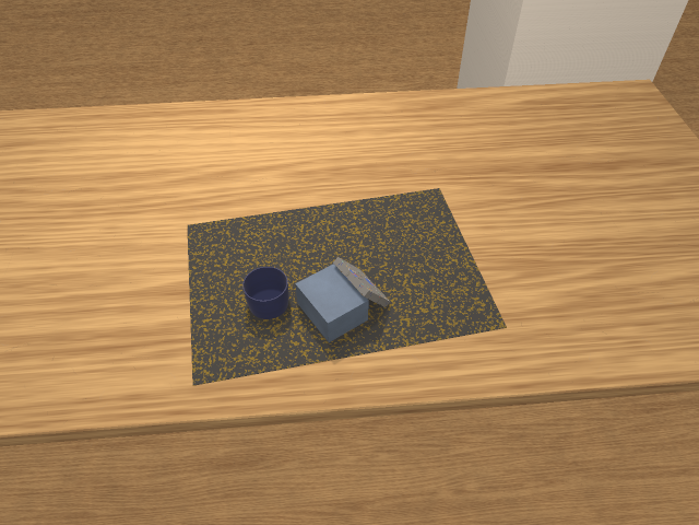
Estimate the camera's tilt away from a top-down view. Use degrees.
42
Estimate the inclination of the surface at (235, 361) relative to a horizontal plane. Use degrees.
0
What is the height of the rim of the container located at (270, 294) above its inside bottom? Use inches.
2
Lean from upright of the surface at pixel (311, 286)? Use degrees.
90
